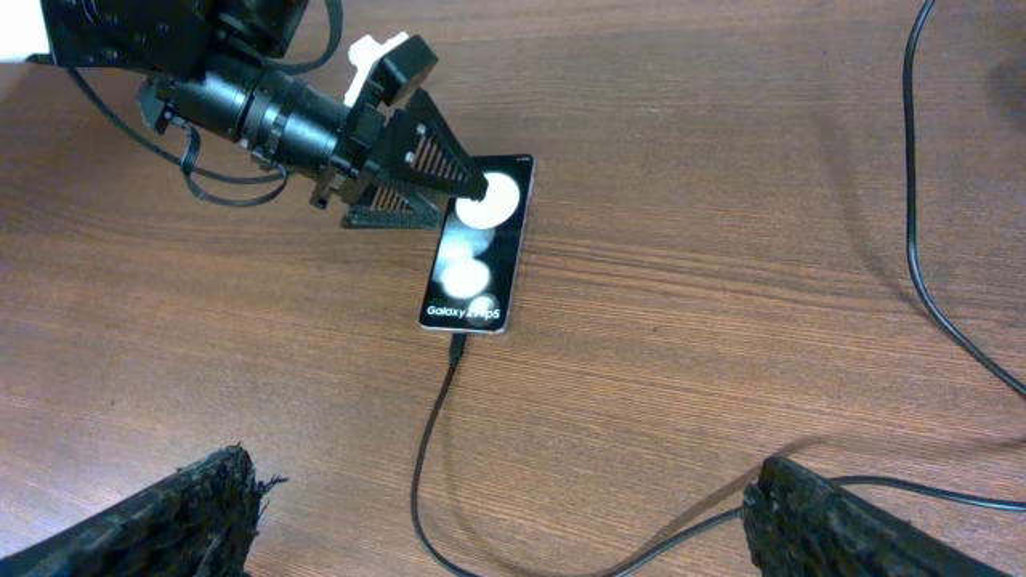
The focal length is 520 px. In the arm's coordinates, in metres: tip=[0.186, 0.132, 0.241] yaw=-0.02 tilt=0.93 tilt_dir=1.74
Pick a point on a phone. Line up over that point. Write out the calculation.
Phone: at (468, 295)
Where the gripper would land: (612, 531)
Error right in the image ~ -0.096 m
Error up in the image ~ 0.168 m
Image right, in the arm's axes = (cos(yaw), sin(yaw)) = (cos(-0.02), sin(-0.02)) = (1.000, -0.020)
Image up, in the arm's axes = (-sin(yaw), cos(yaw)) = (0.020, 1.000)
Move = error right * image right + error up * image up = -0.096 * (1.000, -0.020) + 0.168 * (0.020, 1.000) = (-0.093, 0.170) m
New position = tip + move = (0.186, 0.132) + (-0.093, 0.170) = (0.093, 0.302) m
Distance to move = sqrt((-0.093)**2 + 0.170**2) = 0.194 m
Lined up already (within 0.02 m)? 0.194 >= 0.02, so no
